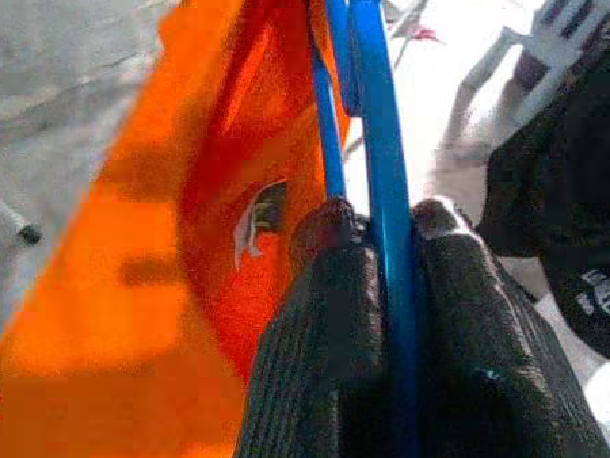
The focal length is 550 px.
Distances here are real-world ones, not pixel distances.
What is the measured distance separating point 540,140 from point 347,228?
881 millimetres

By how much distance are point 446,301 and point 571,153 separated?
829 millimetres

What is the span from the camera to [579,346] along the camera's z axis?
0.824 meters

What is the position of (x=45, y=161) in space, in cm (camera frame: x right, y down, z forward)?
(-48.0, -12.5, 106.0)

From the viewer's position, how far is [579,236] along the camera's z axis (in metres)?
0.755

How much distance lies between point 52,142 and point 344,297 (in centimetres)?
114.8

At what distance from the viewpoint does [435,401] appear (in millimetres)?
66

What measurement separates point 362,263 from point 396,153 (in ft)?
0.068

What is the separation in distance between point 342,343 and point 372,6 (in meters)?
0.062

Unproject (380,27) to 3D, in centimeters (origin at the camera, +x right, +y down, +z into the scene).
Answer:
(1.3, -3.4, 9.2)

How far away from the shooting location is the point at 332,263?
0.242ft

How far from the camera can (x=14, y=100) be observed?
1.122 metres

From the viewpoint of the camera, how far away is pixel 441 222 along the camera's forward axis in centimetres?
8.1

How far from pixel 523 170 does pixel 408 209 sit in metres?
0.879

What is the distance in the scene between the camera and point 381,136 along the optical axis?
0.085 m

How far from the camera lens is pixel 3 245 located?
37.19 inches

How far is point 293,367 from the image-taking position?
0.202 ft

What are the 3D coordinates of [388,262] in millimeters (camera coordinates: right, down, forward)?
(12, 5, 78)
